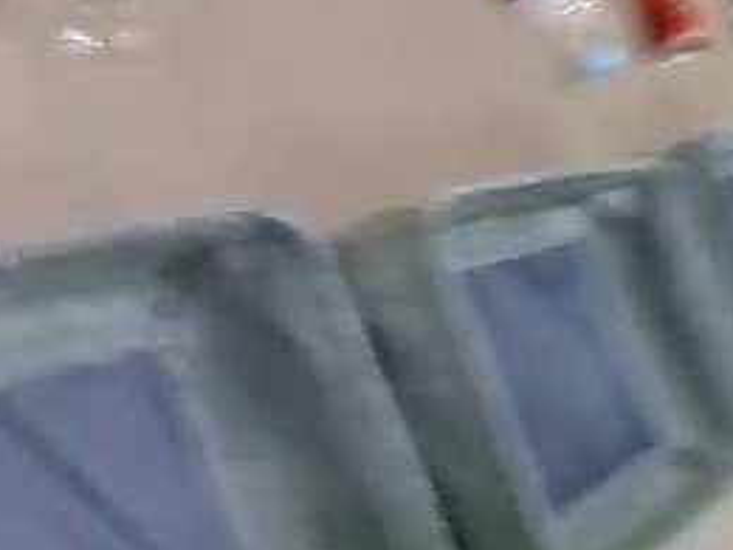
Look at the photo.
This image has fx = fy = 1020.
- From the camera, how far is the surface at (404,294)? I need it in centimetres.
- 48.7 cm.
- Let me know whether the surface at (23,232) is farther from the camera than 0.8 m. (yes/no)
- No.
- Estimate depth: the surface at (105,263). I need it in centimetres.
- 39.2 cm.
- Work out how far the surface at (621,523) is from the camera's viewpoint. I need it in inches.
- 24.2 in.
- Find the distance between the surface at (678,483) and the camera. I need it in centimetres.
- 66.6 cm.
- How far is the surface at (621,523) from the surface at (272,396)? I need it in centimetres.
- 27.7 cm.
